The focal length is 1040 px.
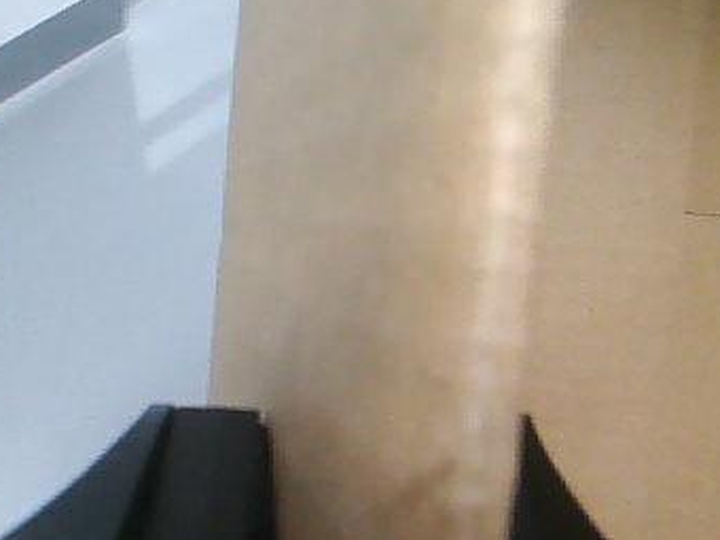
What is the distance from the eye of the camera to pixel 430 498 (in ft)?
0.260

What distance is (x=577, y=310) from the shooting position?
13.17 inches

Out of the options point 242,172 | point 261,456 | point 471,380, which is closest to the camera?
point 471,380

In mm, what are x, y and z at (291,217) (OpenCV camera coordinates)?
(-8, -6, 117)

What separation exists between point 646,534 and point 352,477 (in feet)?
0.923

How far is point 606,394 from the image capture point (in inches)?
13.28

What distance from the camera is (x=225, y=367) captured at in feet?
0.510

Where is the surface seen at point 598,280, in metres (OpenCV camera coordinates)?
(0.075, 0.003, 0.333)

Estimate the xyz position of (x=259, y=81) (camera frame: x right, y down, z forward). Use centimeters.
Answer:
(-1.4, -2.6, 14.5)

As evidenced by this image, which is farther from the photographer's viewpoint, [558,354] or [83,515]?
[558,354]

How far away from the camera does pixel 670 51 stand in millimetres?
332

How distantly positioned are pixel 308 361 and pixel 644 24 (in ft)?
0.860

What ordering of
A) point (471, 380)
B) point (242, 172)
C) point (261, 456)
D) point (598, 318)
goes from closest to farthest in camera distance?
1. point (471, 380)
2. point (261, 456)
3. point (242, 172)
4. point (598, 318)

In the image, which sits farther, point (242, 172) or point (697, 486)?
point (697, 486)

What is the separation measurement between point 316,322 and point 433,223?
0.073 feet

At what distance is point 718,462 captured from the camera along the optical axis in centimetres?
34.5

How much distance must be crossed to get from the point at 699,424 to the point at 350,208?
273 mm

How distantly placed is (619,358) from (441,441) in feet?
0.879

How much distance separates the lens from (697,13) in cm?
33.3

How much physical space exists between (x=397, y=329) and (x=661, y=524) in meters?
0.287

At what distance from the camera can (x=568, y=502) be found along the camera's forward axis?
9.6 cm

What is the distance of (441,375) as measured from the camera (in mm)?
80

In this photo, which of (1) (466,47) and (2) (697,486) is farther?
(2) (697,486)
